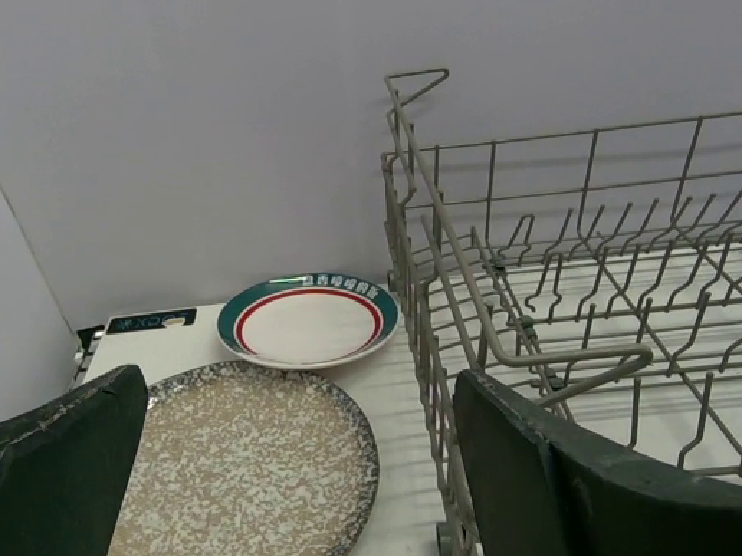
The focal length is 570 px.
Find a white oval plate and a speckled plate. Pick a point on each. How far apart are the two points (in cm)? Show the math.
White oval plate: at (309, 319), depth ≈ 64.4 cm
Speckled plate: at (249, 499), depth ≈ 46.1 cm
Difference in the image plane ≈ 15.4 cm
Depth difference = 64.4 - 46.1 = 18.3 cm
Distance = sqrt(difference in the image plane^2 + depth difference^2) = sqrt(15.4^2 + 18.3^2) = 23.9 cm
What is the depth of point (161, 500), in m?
0.470
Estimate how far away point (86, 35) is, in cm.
52.1
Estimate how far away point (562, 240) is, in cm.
65.9
